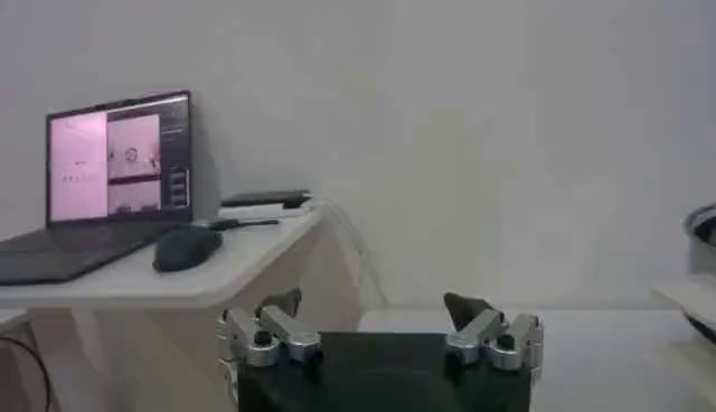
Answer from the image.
Query: Is the spot at (543, 56) nearer the camera than the spot at (141, 202) is? Yes or no?
Result: Yes.
Query: Range to the spot at (489, 284)? (Unit: cm) Digits only.
Result: 64.3
Query: whether the spot at (480, 96) is farther from the viewer than the spot at (59, 97)
Yes or no?
Result: No.
Query: I need to know which of the spot at (84, 211) and the spot at (316, 18) is farther from the camera.
Result: spot at (84, 211)
Query: what is distance between the spot at (480, 96) and the spot at (316, 18)
(Unit: cm) Digits only.
Result: 31.3
Query: Measure the straight-line distance from the spot at (489, 284) to the spot at (84, 211). (Unit: cm) Digits only.
Result: 82.0
